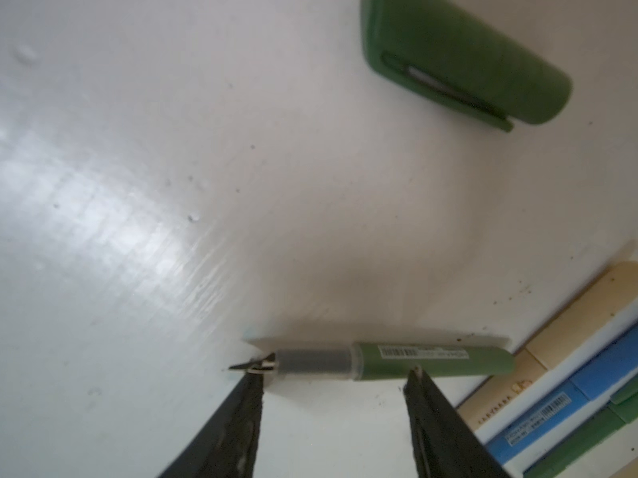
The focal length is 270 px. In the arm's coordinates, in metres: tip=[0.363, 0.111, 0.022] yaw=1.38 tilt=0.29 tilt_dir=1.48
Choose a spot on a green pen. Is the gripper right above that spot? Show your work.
Green pen: pixel (359, 361)
Spot straight below the gripper: (332, 384)
Error right in the image ≈ 0.010 m
Error up in the image ≈ 0.006 m
Image right, in the arm's axes = (cos(yaw), sin(yaw)) = (cos(1.38), sin(1.38)) = (0.190, 0.982)
Image up, in the arm's axes = (-sin(yaw), cos(yaw)) = (-0.982, 0.190)
Move = error right × image right + error up × image up = 0.010 × (0.190, 0.982) + 0.006 × (-0.982, 0.190) = (-0.004, 0.011) m
Target = tip + move = (0.363, 0.111) + (-0.004, 0.011) = (0.359, 0.122) m
Distance to move = √((-0.004)² + 0.011²) = 0.012 m
Lined up (within 0.02 m)? 0.012 < 0.02, so yes
